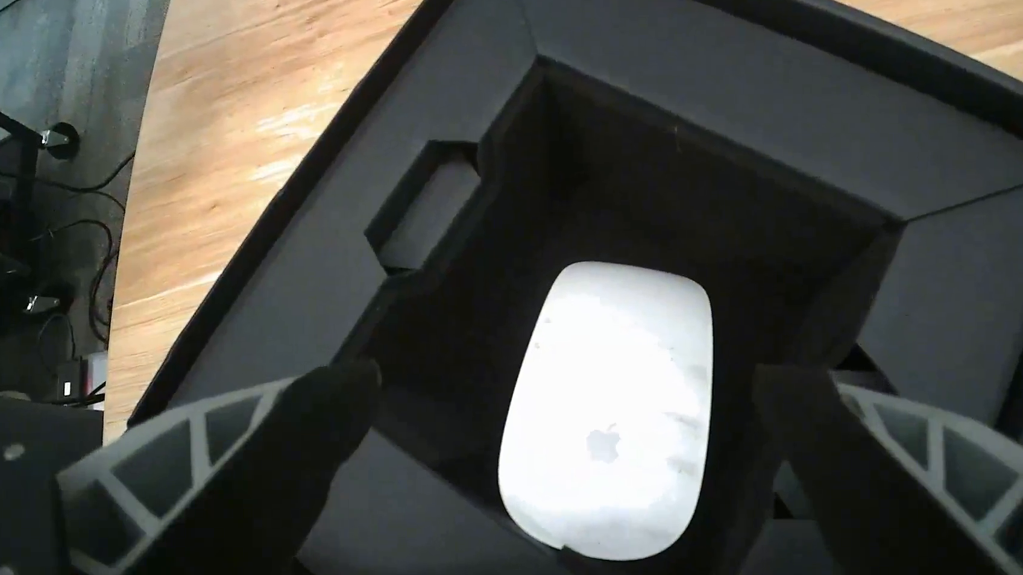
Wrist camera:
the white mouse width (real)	2.2 inches.
